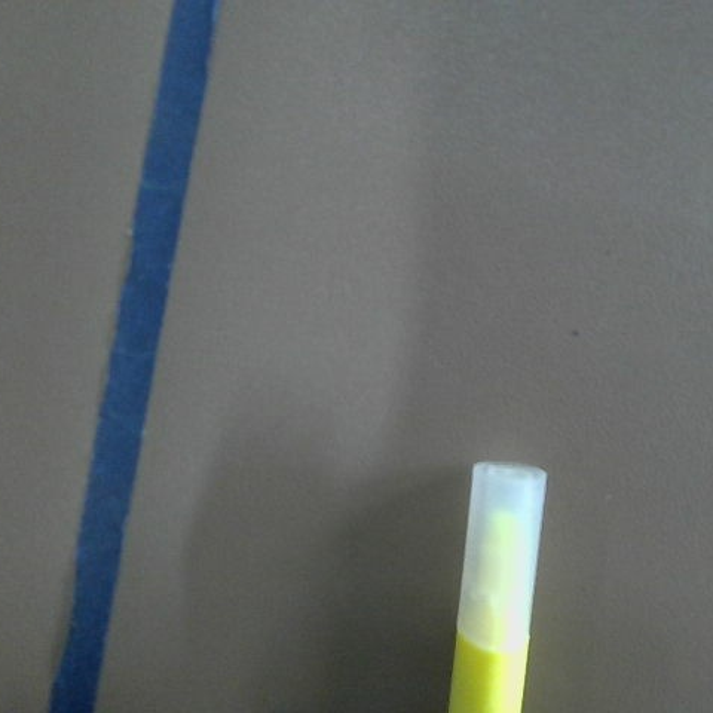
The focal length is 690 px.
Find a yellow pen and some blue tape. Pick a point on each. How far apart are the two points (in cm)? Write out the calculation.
Yellow pen: pixel (507, 496), depth ≈ 14.4 cm
Blue tape: pixel (118, 441), depth ≈ 15.0 cm
Gap in the image plane ≈ 8.5 cm
Depth gap = 15.0 − 14.4 = 0.6 cm
Distance = √(gap in the image plane² + depth gap²) = √(8.5² + 0.6²) = 8.5 cm
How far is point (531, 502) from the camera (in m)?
0.145
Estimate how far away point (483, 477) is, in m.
0.146
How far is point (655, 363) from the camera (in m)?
0.152
